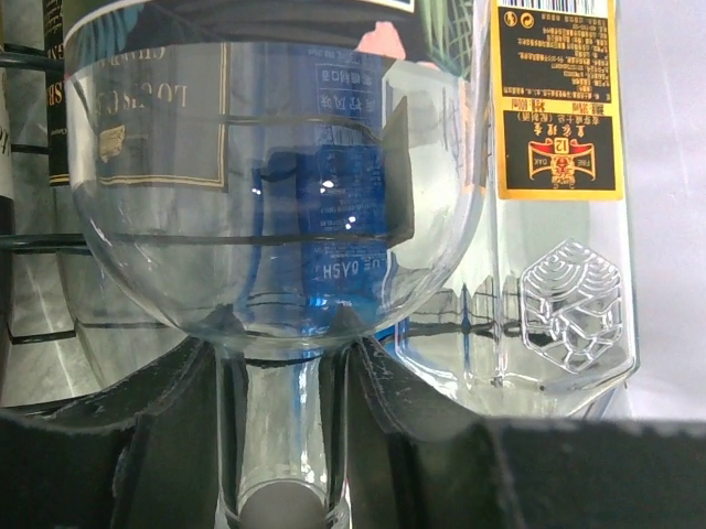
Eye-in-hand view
how far apart the surface at column 482, row 311 and the surface at column 539, row 109
Report lengths in metres. Reply in plain English. Taking depth into account, the surface at column 482, row 311 and the surface at column 539, row 109 are 0.062 meters apart.
camera to the surface at column 286, row 211 longer than camera to the surface at column 557, row 45? (Y/N) N
the surface at column 482, row 311 vs the surface at column 113, row 423, which is further away
Reply in plain English. As for the surface at column 482, row 311 and the surface at column 113, row 423, the farther away is the surface at column 482, row 311.
The surface at column 539, row 109 or the surface at column 436, row 427: which one is farther away from the camera? Reply in plain English. Comparing the surface at column 539, row 109 with the surface at column 436, row 427, the object at greater depth is the surface at column 539, row 109.
Depth to the surface at column 612, row 104, please. Report lengths in metres. Reply in plain English. In camera coordinates, the surface at column 612, row 104 has a depth of 0.155 meters.
Could you work out the distance between the surface at column 113, row 423 and the surface at column 612, row 104? Report lengths in metres. Reply in plain English. The segment joining the surface at column 113, row 423 and the surface at column 612, row 104 has a length of 0.162 meters.
